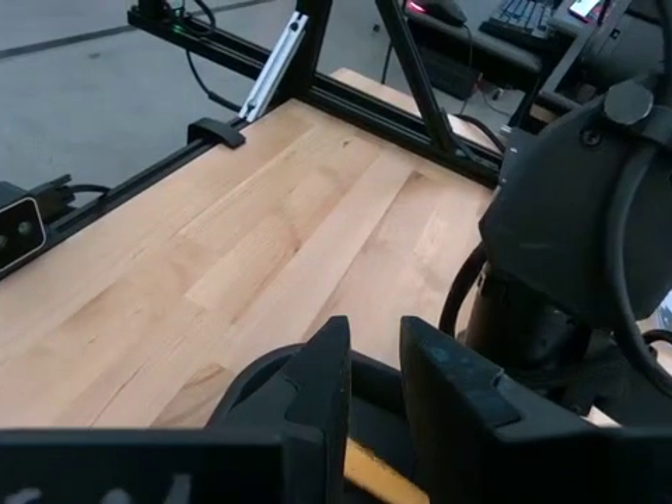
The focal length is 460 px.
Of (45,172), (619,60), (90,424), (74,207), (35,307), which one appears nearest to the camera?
(619,60)

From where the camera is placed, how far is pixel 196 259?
0.369 meters

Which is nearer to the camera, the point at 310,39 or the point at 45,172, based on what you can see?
the point at 310,39

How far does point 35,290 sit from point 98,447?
1.083ft

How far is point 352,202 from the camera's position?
1.596ft

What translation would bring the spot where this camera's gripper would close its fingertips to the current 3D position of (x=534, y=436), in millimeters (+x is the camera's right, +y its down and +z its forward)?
(13, 3, -54)

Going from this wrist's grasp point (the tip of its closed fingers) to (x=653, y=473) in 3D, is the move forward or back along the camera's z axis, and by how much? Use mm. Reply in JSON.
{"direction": "back", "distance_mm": 74}

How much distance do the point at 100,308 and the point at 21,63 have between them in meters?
2.300

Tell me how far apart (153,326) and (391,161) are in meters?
0.365

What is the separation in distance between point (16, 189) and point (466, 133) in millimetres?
581

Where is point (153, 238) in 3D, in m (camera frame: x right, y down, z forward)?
(-0.150, -0.011, 0.373)

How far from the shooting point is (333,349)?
85 millimetres

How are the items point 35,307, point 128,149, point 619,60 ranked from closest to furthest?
point 619,60 < point 35,307 < point 128,149

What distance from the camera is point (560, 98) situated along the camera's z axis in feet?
0.629

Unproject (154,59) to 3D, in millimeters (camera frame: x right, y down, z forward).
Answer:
(-955, -1015, 2396)

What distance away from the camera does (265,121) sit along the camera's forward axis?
0.565 meters

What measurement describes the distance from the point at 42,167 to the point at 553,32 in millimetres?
1608

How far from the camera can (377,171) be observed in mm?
547

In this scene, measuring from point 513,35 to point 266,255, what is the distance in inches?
32.65

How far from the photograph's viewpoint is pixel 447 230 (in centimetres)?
49.5

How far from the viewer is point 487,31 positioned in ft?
3.138

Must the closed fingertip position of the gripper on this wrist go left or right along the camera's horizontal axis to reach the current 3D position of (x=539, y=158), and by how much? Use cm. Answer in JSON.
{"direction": "right", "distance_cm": 5.3}

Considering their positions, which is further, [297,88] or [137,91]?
[137,91]

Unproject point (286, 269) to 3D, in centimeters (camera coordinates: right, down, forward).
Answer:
(-4.2, 1.5, 38.7)

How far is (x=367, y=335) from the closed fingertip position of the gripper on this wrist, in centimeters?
25.3

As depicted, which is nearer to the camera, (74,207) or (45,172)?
(74,207)

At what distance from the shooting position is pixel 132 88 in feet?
6.958
